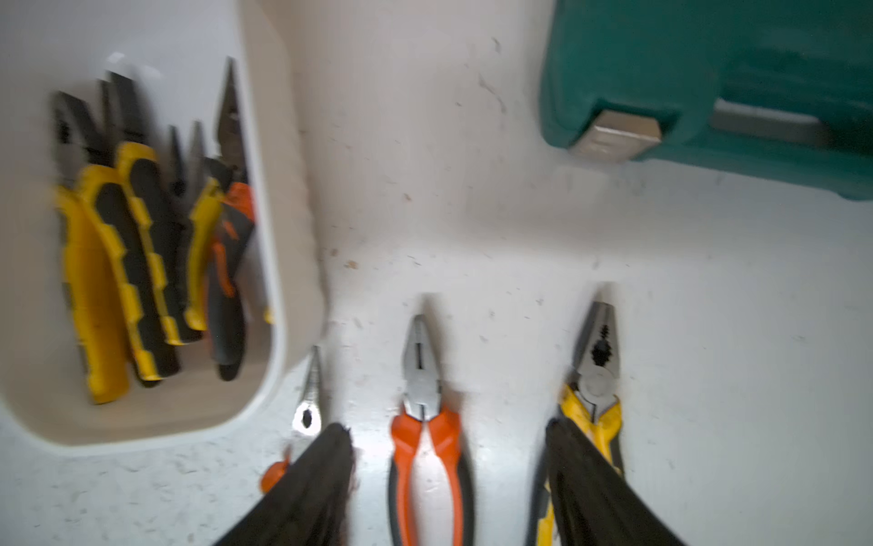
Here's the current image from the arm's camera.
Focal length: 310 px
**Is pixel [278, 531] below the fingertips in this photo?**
Yes.

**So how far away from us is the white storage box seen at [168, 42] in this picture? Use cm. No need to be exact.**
21cm.

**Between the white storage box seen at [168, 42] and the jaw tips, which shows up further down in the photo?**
The jaw tips.

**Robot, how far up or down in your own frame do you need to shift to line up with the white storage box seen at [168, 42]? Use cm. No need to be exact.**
Up by 12cm.

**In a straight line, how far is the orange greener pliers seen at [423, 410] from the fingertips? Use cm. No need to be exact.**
10cm.

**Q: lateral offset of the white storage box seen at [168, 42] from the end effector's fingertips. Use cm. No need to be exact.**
Left by 19cm.

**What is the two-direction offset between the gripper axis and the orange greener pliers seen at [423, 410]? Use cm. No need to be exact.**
Left by 1cm, then down by 7cm.

